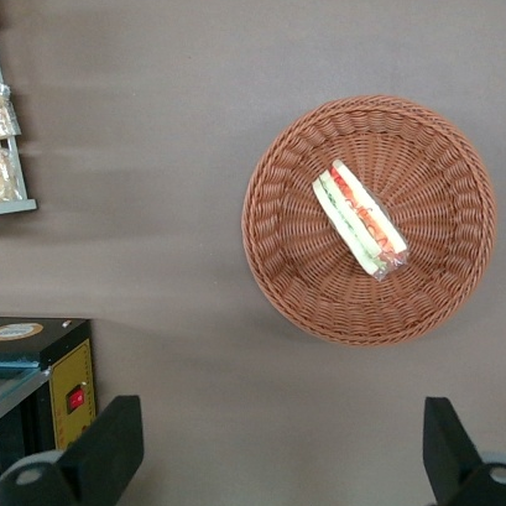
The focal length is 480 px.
Point to the red button, then give the depth in cm.
(76,400), 59.3 centimeters

